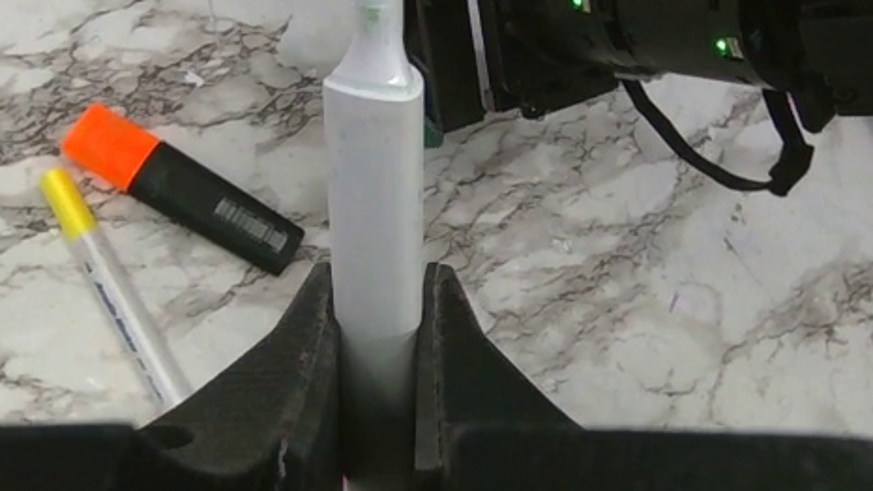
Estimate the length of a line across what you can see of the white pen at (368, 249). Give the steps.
Physical size ≈ 1.2 cm
Edge pixels: (332, 250), (422, 249)
Size in the image = √((422 − 332)² + (250 − 249)²) = 90 px
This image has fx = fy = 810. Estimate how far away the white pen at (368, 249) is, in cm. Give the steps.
Distance = focal length × physical size / size in the image = 810 × 1.2 / 90 = 10.8 cm
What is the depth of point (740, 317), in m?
0.419
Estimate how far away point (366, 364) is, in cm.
9.6
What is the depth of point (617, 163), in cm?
42.8
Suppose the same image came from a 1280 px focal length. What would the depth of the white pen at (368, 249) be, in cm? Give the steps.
Distance = focal length × physical size / size in the image = 1280 × 1.2 / 90 = 17.1 cm
